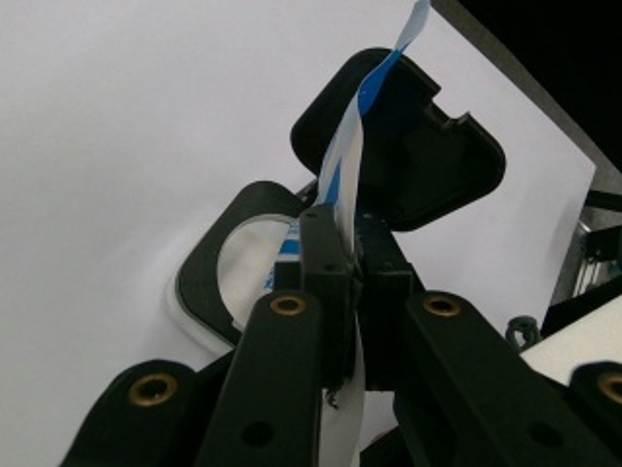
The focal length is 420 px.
(1) Could you estimate how much farther the black container near [205, 279] is from the camera than the point at [310, 374]?
Options: 11.8 cm | 44.6 cm | 6.1 cm | 22.9 cm
Solution: 11.8 cm
(2) Please determine whether the point at [111, 146] is closer to the camera than the point at [12, 421].
Options: No | Yes
Solution: No
(3) Is the point at [570, 127] nearer to the camera than the point at [37, 129], or the other way round?
Options: the point at [37, 129] | the point at [570, 127]
Solution: the point at [37, 129]
(4) Depth to the point at [49, 392], please.
Options: 38.7 cm | 21.1 cm
Solution: 21.1 cm
(5) From the camera, how far is the point at [465, 129]?
Options: 15.0 cm | 32.6 cm
Solution: 15.0 cm
